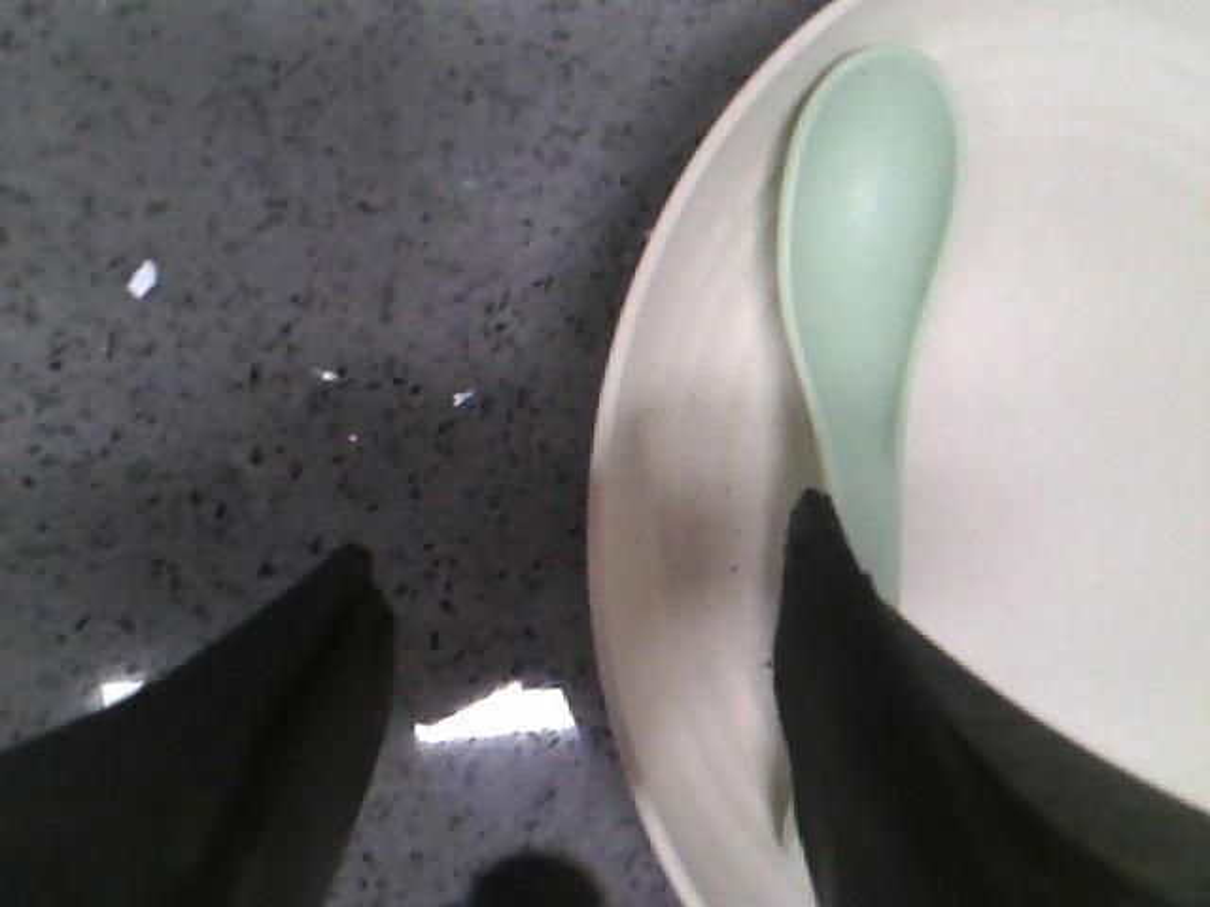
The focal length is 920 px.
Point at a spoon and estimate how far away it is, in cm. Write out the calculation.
Pixel: (870, 248)
Opposite edges: (782, 308), (919, 328)
Apparent span = sqrt((919 - 782)**2 + (328 - 308)**2) = 138 px
True span ~ 2.8 cm
Distance = focal length * true span / apparent span = 920 * 2.8 / 138 = 18.7 cm
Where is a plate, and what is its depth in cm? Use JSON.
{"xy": [653, 492], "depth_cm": 16.7}
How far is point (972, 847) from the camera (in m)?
0.069
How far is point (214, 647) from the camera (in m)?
0.089
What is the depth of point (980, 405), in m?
0.199
